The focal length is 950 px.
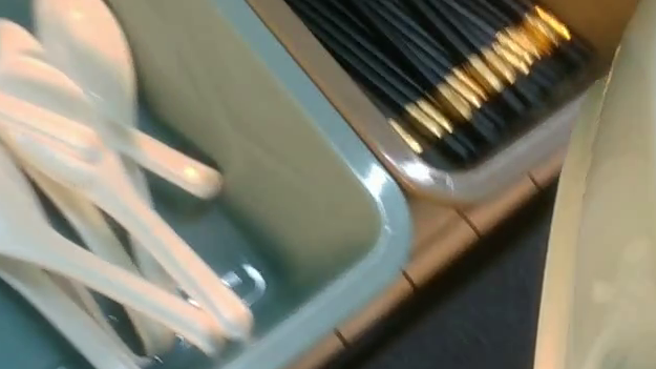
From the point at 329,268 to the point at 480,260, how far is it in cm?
9.8

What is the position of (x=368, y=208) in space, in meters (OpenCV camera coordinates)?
(0.017, 0.010, 0.388)

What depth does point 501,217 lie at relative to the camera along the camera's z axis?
0.494 m

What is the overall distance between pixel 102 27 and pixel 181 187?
0.277 ft

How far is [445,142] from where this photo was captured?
0.510 meters

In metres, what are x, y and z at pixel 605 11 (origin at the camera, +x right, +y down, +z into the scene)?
(0.157, -0.098, 0.552)

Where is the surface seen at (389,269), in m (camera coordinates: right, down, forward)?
(0.024, 0.033, 0.371)

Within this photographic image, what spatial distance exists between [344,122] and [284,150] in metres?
0.036

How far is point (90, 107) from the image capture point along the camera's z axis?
43.3 cm

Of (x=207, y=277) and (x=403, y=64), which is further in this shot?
(x=403, y=64)

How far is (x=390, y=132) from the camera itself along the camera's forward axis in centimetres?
39.6

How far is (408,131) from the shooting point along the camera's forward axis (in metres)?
0.504

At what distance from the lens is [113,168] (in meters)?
0.424

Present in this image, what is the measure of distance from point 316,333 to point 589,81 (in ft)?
0.904

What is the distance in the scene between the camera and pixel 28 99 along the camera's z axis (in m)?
0.420

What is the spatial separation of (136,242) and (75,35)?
0.340 ft

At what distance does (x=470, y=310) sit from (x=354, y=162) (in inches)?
4.89

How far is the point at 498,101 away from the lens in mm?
530

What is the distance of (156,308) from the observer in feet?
1.280
